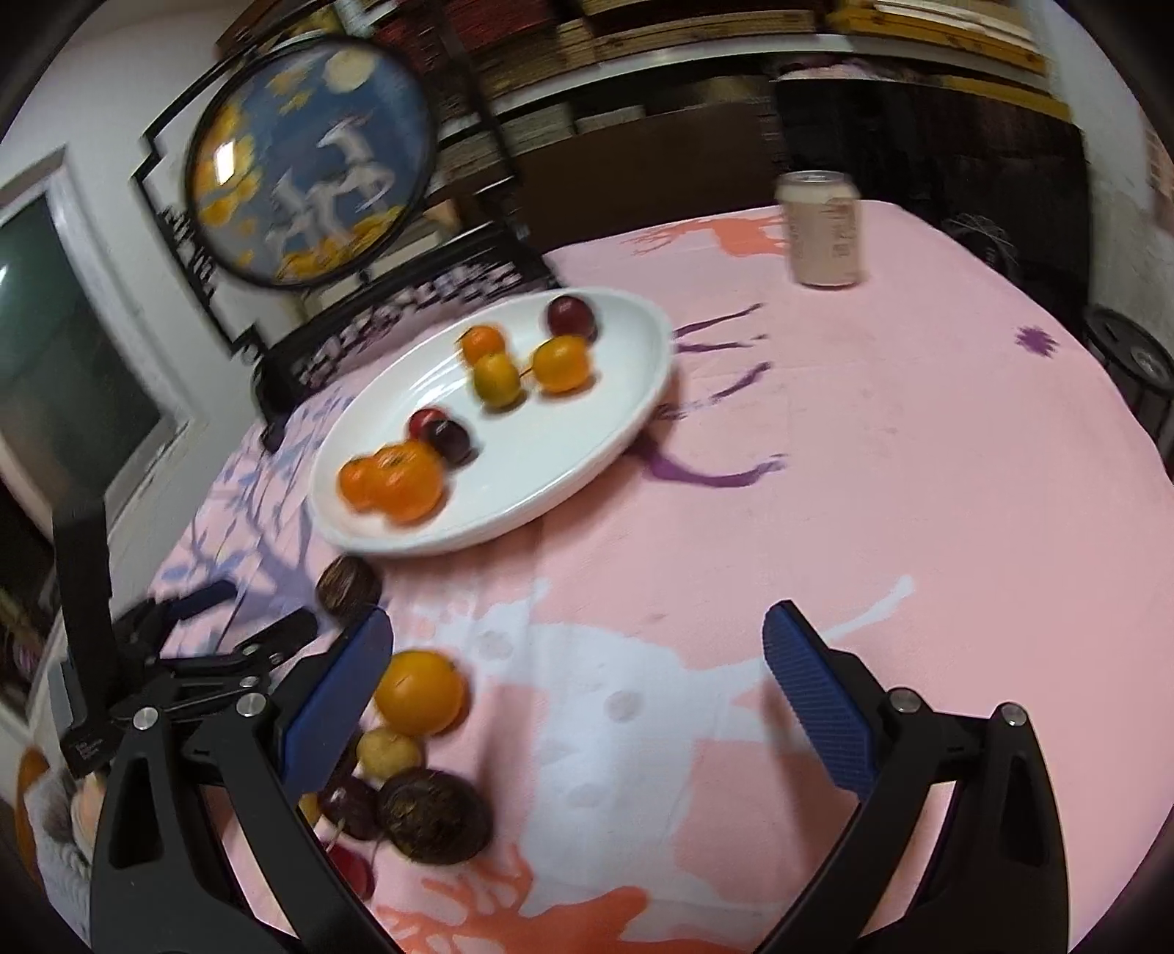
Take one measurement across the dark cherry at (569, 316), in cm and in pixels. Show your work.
Physical span ≈ 3.7 cm
Edges: (546, 313), (596, 320)
Span in the image = √((596 − 546)² + (320 − 313)²) = 50 px
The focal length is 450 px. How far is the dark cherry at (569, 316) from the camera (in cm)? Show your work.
Distance from the camera = focal length × physical span ÷ span in the image = 450 × 3.7 ÷ 50 = 33.3 cm
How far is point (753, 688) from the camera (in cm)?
13.6
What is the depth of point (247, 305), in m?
1.100
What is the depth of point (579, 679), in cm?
16.1
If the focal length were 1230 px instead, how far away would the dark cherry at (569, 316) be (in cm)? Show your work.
Distance from the camera = focal length × physical span ÷ span in the image = 1230 × 3.7 ÷ 50 = 91.0 cm
